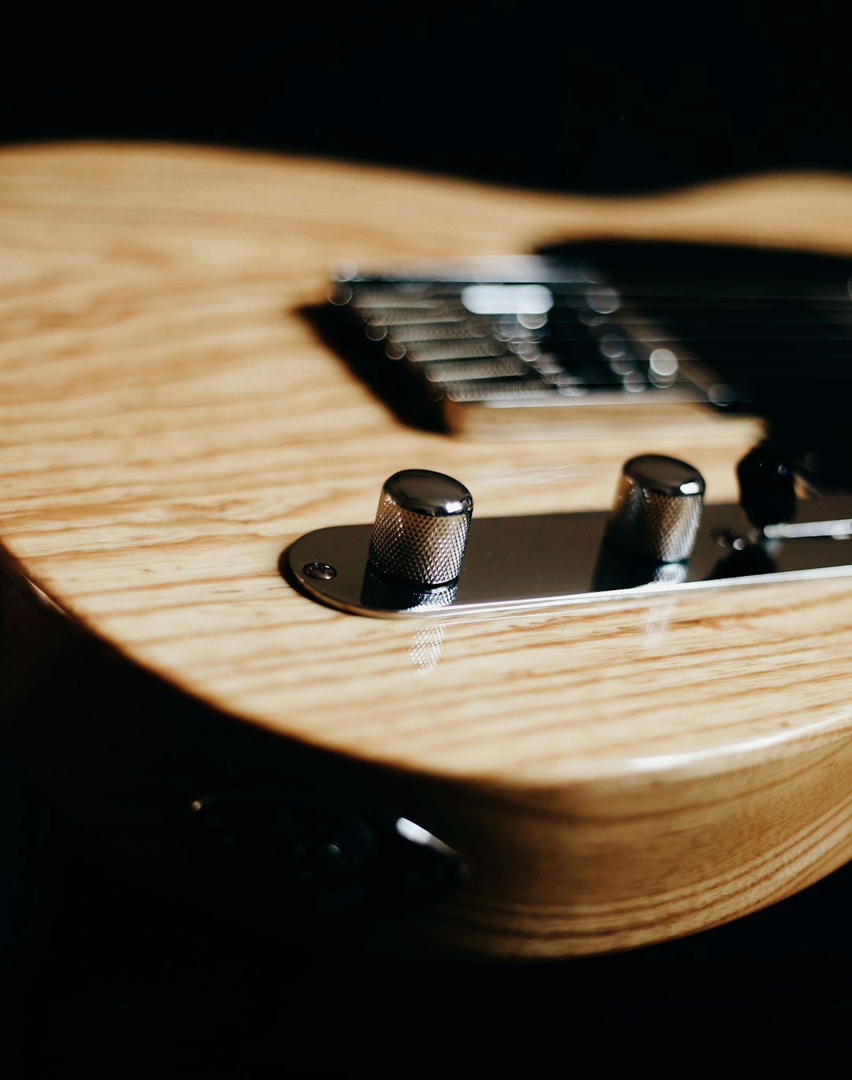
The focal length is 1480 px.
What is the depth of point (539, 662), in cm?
28.1
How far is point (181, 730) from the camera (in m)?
0.26
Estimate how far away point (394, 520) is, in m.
0.29
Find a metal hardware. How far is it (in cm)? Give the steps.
Position in the image: (421, 528)
Opposite edges: (410, 583), (432, 472)
Size in the image = √((432 − 410)² + (583 − 472)²) = 113 px
Physical size ≈ 2.2 cm
Depth = focal length × physical size ÷ size in the image = 1480 × 2.2 ÷ 113 = 28.8 cm
